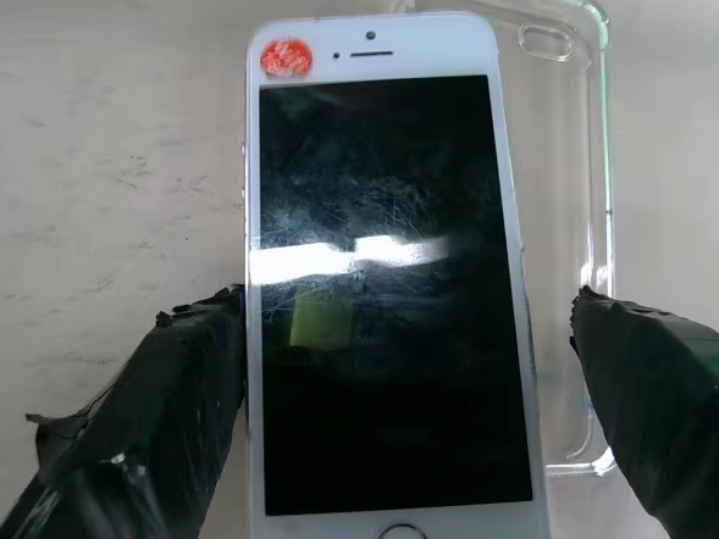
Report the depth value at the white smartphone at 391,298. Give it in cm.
About 9.1 cm.
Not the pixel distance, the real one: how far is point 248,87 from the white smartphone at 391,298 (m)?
I get 0.053 m.
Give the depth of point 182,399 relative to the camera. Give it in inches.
Roughly 2.6 in.
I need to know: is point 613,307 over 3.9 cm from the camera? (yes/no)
yes
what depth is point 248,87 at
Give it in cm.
Estimated at 10.1 cm.
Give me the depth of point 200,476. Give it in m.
Estimated at 0.072 m.
